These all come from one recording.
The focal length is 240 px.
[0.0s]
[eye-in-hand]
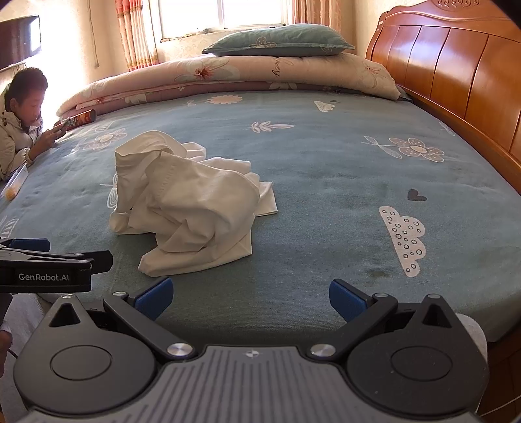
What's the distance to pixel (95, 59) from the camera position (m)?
around 1.736 metres
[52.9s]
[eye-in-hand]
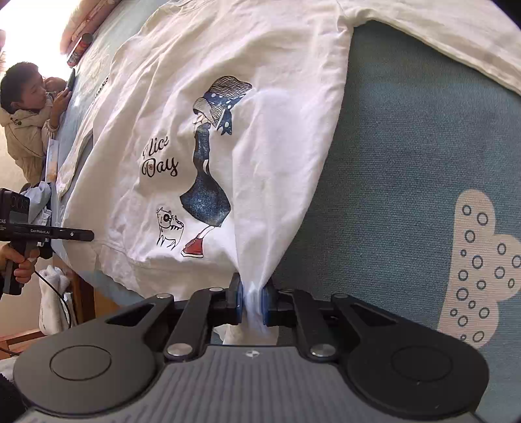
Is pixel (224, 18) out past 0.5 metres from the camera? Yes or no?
no
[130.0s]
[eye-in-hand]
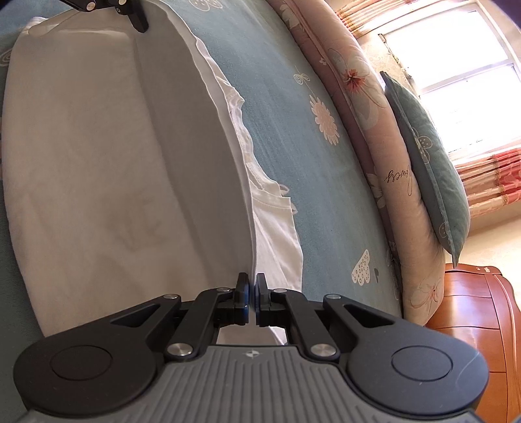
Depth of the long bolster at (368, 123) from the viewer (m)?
around 0.641 metres
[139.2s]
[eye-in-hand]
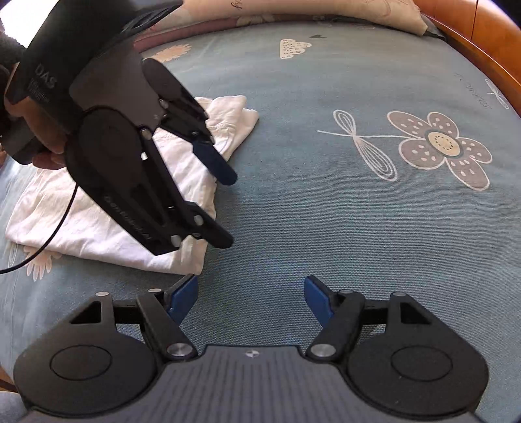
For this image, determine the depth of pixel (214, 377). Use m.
around 0.048 metres
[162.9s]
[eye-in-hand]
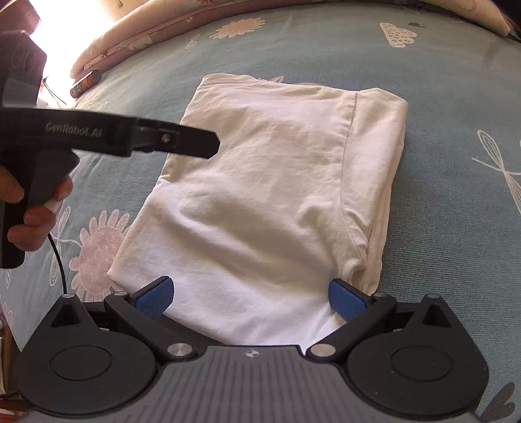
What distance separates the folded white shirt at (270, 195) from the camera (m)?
around 0.182 metres
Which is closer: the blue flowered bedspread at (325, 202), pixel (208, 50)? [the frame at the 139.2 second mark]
the blue flowered bedspread at (325, 202)
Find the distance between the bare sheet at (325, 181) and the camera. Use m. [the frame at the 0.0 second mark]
around 0.402 metres
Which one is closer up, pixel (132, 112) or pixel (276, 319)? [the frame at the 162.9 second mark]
pixel (276, 319)
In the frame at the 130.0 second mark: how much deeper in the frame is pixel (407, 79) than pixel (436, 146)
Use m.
around 1.001 metres
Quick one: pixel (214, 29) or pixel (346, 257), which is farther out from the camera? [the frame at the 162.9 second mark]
pixel (214, 29)
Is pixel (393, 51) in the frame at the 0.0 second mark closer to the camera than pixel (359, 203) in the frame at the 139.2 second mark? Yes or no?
no
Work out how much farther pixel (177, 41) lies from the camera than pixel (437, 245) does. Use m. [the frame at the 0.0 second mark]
around 1.720 metres
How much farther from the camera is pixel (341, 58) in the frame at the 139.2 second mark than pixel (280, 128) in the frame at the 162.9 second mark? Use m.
0.154 metres
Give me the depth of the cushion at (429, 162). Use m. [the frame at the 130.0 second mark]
around 0.638 metres
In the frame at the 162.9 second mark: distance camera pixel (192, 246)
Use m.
around 0.198 metres
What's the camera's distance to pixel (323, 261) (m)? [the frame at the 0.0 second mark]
around 0.284 metres
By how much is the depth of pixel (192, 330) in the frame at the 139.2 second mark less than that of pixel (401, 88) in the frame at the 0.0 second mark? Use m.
0.743 metres
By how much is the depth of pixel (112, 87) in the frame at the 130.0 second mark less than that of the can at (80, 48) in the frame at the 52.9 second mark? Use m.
0.484 metres
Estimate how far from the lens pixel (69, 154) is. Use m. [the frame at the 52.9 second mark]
around 0.570 metres
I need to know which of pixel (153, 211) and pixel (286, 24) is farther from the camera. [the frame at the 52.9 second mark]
pixel (153, 211)
